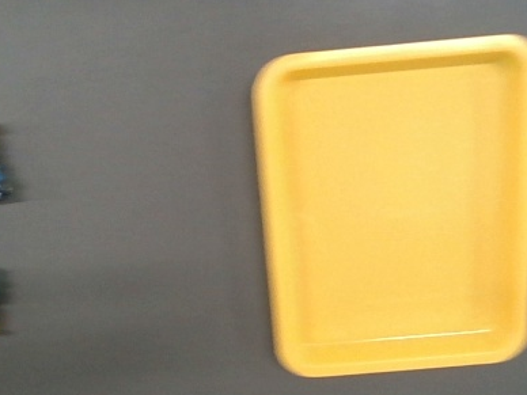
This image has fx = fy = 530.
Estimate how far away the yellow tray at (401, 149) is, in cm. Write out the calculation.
Actual span ≈ 33.3 cm
Opposite edges: (395, 45), (422, 367)
Span in the image = √((422 - 395)² + (367 - 45)²) = 323 px
Depth = focal length × actual span / span in the image = 530 × 33.3 / 323 = 54.6 cm
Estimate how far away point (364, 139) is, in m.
0.53
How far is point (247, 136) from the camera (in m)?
0.53
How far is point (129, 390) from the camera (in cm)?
61.4
